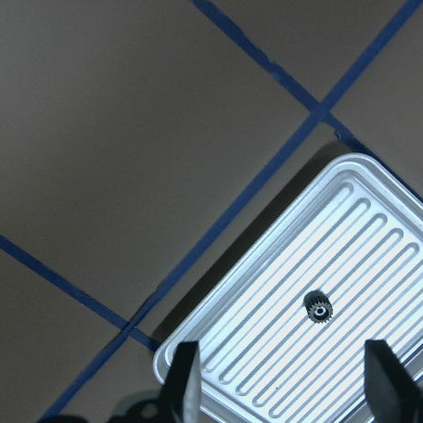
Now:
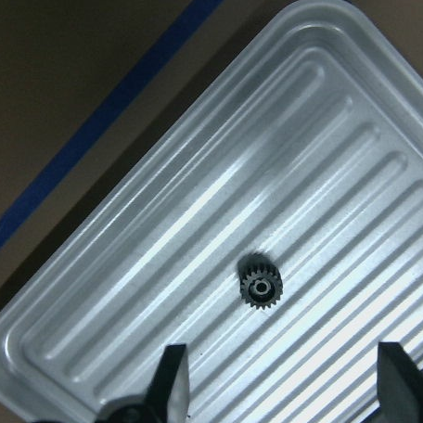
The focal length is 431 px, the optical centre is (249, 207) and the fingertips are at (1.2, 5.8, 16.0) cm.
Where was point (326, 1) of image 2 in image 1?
[356, 154]
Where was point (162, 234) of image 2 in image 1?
[259, 284]
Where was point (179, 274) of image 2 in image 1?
[269, 306]
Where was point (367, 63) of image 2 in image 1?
[380, 183]
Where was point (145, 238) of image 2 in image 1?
[249, 287]
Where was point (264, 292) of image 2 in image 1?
[322, 313]
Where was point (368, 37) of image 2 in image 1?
[380, 171]
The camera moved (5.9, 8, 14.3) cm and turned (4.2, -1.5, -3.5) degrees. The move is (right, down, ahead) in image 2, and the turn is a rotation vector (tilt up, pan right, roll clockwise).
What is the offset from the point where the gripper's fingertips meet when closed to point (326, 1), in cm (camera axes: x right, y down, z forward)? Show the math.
Match in image 1: (356, 154)
Lens distortion: small
Without the rotation = (356, 154) rotated by (-4.2, 1.5, 3.5) degrees = (369, 193)
Parallax in y = 193 − 1 = 192 px
Pixels from centre = 193 − 207 = -14 px
Depth = (focal length × move down − pixels from centre × move ahead) ÷ parallax = (431 × 8 − (-14) × 14.3) ÷ 192 = (3448 − (-200.2)) ÷ 192 = 3648.2 ÷ 192 = 19.0 cm
Right of the camera = (x − centre x) × depth ÷ focal length = (326 − 249) × 19.0 ÷ 431 = 3.4 cm
Down from the camera = (y − centre y) × depth ÷ focal length = (1 − 207) × 19.0 ÷ 431 = -9.1 cm
From the fingertips = (right, down, depth) − fingertips = (3.4, -9.1, 19.0) − (1.2, 5.8, 16.0) = (2.2, -14.9, 3.0) cm
Between the fingers? no
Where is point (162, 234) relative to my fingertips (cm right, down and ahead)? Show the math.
Match in image 1: (259, 284)
Lens distortion: small
Without the rotation = (259, 284) rotated by (-4.2, 1.5, 3.5) degrees = (265, 318)
Parallax in x = 265 − 162 = 103 px
Pixels from centre = 265 − 249 = 16 px
Depth = (focal length × move right − pixels from centre × move ahead) ÷ parallax = (431 × 5.9 − 16 × 14.3) ÷ 103 = (2542.9 − 228.8) ÷ 103 = 2314.1 ÷ 103 = 22.5 cm
Right of the camera = (x − centre x) × depth ÷ focal length = (162 − 249) × 22.5 ÷ 431 = -4.5 cm
Down from the camera = (y − centre y) × depth ÷ focal length = (234 − 207) × 22.5 ÷ 431 = 1.4 cm
From the fingertips = (right, down, depth) − fingertips = (-4.5, 1.4, 22.5) − (1.2, 5.8, 16.0) = (-5.7, -4.4, 6.5) cm
Between the fingers? no
